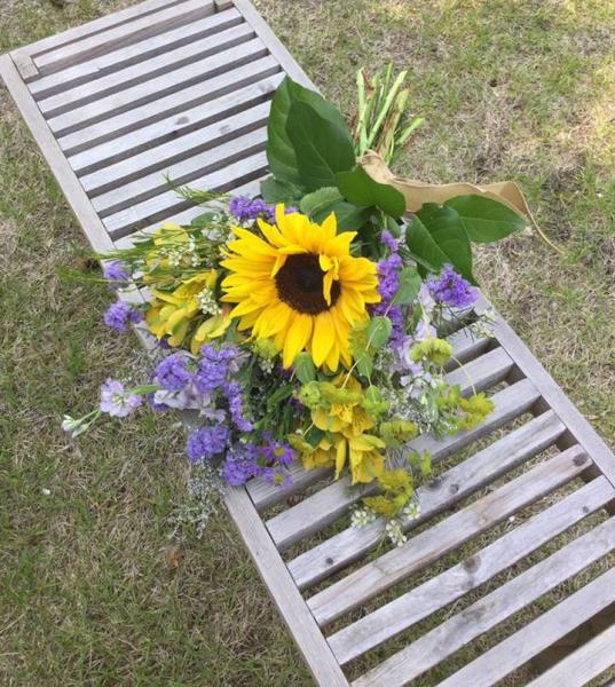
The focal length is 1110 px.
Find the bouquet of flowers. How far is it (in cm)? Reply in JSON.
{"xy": [310, 308], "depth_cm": 107.6}
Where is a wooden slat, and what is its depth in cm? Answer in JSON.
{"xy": [444, 536], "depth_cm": 121.5}
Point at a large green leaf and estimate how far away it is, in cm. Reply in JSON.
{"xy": [278, 127], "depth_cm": 122.0}
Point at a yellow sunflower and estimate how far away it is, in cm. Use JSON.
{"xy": [299, 286], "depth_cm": 106.8}
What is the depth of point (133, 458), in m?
1.576
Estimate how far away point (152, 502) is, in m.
1.553
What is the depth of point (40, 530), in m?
1.530
